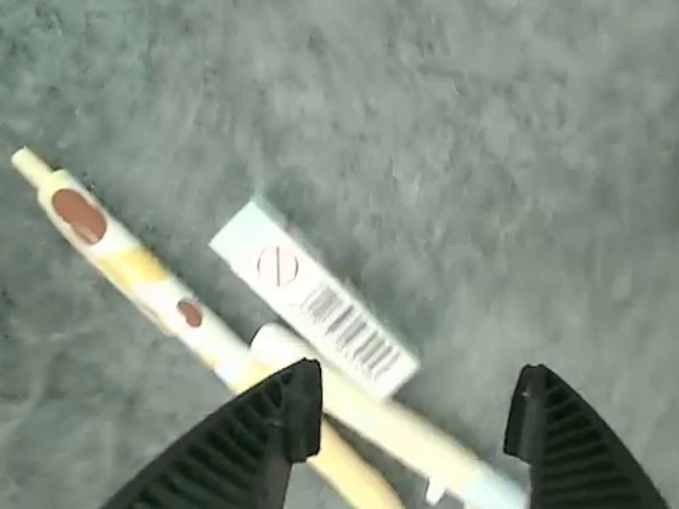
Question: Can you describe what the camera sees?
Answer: Two pale pens and a small white box with a barcode lie close together on a mottled grey surface. One pen has brown spots and yellow patches. Two black, ridged gripper fingers reach in from the bottom of the view.

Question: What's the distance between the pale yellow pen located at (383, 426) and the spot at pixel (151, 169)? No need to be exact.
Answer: roughly 93 mm

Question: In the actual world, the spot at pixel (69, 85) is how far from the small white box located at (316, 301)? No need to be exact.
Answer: I get 84 mm.

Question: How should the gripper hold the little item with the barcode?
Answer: Gently, across its narrow sides.

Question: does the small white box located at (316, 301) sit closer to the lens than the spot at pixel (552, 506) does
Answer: nope

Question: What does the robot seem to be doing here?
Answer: Reaching down to pick something up.

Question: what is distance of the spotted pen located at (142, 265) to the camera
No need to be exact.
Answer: 169 mm, roughly.

